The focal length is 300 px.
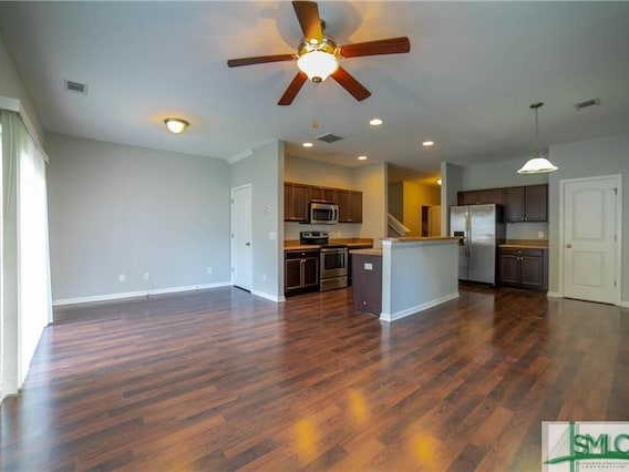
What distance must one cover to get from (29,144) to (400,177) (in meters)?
7.78

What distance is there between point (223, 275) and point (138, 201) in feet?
7.14

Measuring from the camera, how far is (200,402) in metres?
2.15

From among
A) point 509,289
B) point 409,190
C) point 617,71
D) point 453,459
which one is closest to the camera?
point 453,459

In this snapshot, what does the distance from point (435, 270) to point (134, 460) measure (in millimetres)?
4522

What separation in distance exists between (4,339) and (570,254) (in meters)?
7.61

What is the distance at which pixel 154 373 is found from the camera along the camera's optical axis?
101 inches

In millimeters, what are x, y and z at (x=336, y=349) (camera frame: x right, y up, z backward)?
(216, -1161, -3078)

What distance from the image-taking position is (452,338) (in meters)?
3.41

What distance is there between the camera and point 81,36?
2.31 m

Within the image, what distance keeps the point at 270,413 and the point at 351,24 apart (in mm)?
2809

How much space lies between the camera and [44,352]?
294 centimetres

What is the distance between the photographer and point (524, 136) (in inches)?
197

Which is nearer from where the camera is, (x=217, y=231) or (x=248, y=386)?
(x=248, y=386)

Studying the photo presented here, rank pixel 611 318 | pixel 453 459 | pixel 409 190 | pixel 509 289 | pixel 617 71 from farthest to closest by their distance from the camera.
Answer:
pixel 409 190 > pixel 509 289 > pixel 611 318 > pixel 617 71 > pixel 453 459

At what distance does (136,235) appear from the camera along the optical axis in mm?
5344

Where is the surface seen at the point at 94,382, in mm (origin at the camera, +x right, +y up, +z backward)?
(-1784, -1189, -2394)

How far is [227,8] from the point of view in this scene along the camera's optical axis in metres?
2.04

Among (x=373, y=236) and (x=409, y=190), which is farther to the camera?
(x=409, y=190)

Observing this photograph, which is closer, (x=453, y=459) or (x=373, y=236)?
(x=453, y=459)

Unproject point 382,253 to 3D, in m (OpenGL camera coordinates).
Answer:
(0.95, -0.24, -4.25)

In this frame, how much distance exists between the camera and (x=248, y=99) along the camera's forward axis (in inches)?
136

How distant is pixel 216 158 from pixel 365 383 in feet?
17.6
